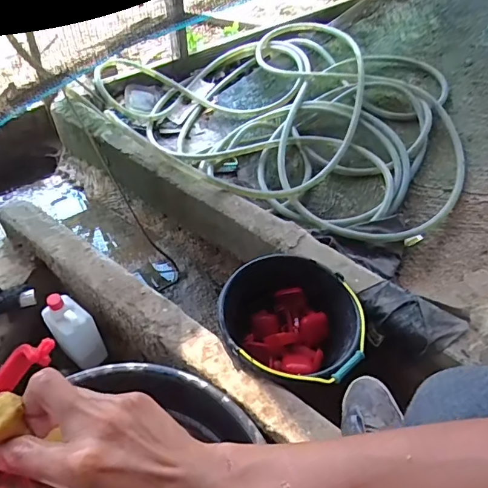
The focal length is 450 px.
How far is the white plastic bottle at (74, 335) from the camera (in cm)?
97.9
